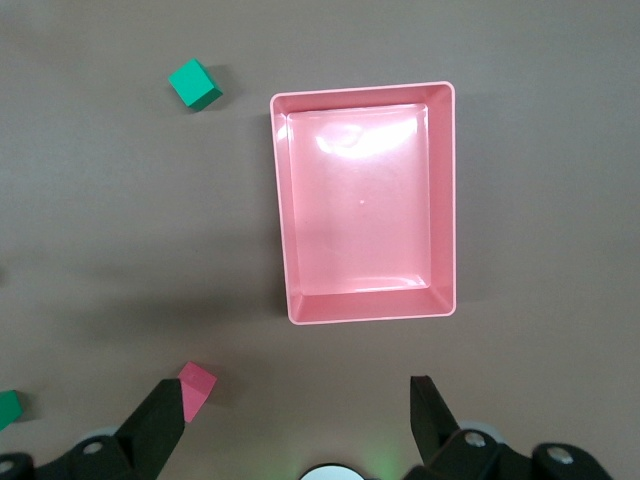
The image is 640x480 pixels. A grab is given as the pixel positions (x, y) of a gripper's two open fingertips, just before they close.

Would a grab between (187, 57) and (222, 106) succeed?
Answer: Yes

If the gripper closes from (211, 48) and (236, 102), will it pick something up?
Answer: No

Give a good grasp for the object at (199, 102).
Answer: [[180, 100], [217, 72]]

